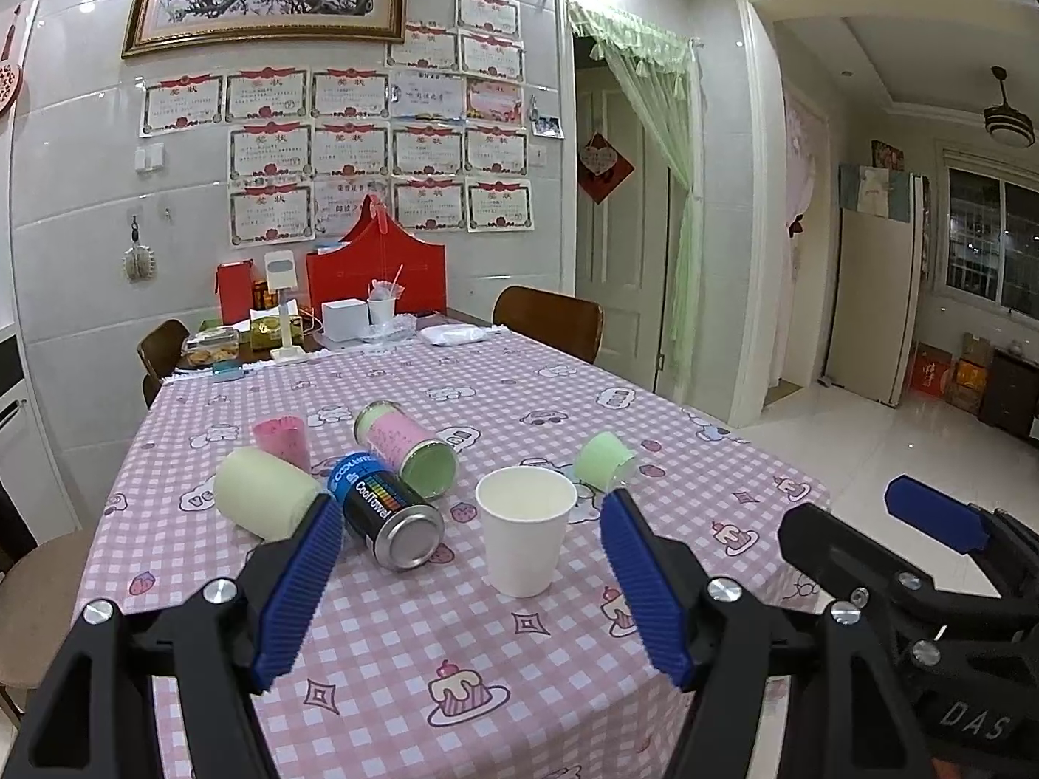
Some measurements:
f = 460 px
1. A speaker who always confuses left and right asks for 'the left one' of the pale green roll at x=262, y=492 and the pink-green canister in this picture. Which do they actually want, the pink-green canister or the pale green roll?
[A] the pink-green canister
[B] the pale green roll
[A] the pink-green canister
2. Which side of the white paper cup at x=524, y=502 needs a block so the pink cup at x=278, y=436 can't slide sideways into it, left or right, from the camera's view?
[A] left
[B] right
[A] left
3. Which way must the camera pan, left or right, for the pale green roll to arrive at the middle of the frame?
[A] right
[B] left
[B] left
